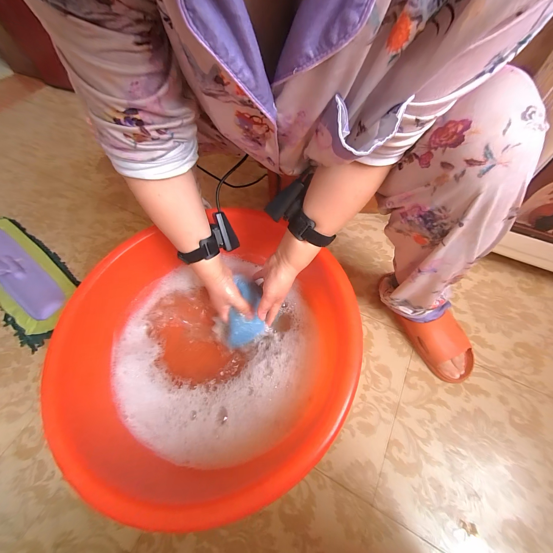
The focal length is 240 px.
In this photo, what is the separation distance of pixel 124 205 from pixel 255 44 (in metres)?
0.77

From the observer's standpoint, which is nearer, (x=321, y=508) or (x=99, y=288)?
(x=321, y=508)

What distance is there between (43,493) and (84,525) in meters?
0.10

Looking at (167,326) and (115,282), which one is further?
(167,326)

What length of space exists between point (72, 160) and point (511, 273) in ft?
4.64

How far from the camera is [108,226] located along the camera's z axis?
2.339 feet

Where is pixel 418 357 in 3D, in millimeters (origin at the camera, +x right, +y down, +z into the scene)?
(285, 163, 492)

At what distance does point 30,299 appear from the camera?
565 millimetres

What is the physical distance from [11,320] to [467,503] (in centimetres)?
97.0

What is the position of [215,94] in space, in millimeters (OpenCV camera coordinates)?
(-55, -164, 220)

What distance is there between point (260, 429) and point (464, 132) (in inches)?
17.78

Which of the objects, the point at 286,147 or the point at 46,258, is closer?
the point at 286,147

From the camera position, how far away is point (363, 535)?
0.37 m

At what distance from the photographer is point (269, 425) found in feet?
1.28

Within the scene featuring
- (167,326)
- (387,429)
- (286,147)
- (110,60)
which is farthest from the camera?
(167,326)

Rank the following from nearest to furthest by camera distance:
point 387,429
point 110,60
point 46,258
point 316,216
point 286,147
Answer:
point 110,60 → point 286,147 → point 316,216 → point 387,429 → point 46,258

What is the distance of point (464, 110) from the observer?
209 millimetres

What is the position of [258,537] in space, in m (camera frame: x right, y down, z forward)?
(-0.028, 0.406, 0.380)

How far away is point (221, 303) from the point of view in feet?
1.47

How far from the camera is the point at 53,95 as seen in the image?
113.4cm

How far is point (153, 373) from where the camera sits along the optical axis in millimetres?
456

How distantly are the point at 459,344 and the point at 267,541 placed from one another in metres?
0.47

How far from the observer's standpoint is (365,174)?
28.3 centimetres
